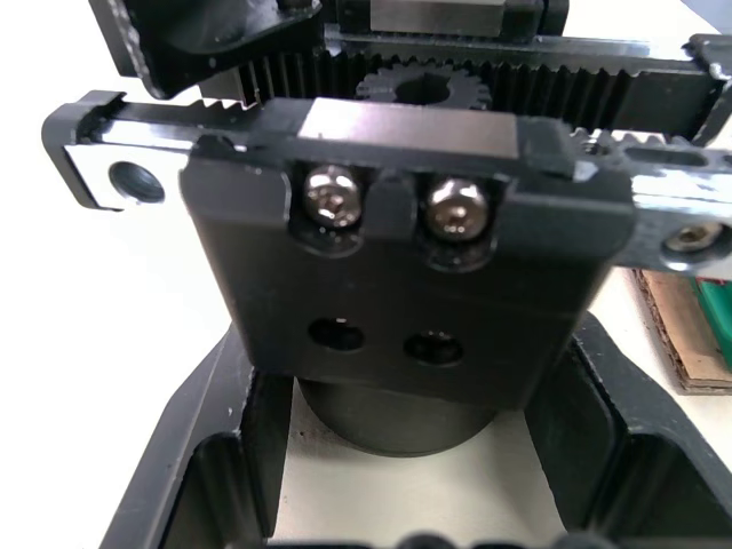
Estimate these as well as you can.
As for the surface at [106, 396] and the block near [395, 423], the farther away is the surface at [106, 396].
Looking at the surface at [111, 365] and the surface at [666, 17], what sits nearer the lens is the surface at [111, 365].
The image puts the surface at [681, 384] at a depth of 96 millimetres.
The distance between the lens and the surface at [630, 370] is 63 millimetres.
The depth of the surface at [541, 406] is 73 millimetres.
